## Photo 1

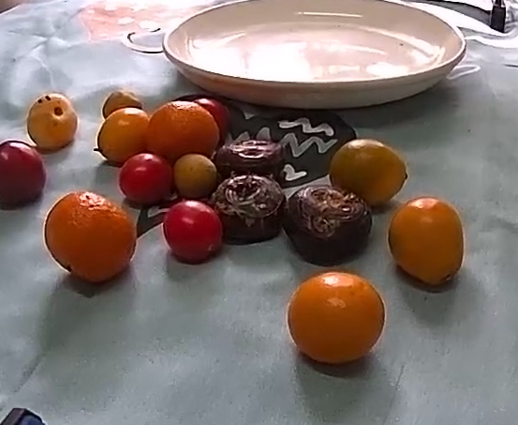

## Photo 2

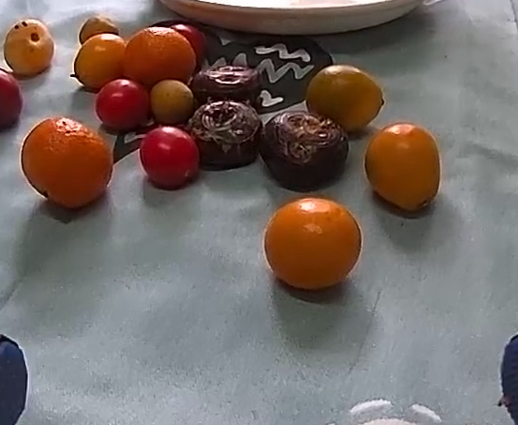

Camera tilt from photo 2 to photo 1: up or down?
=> up
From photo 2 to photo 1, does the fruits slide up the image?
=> no
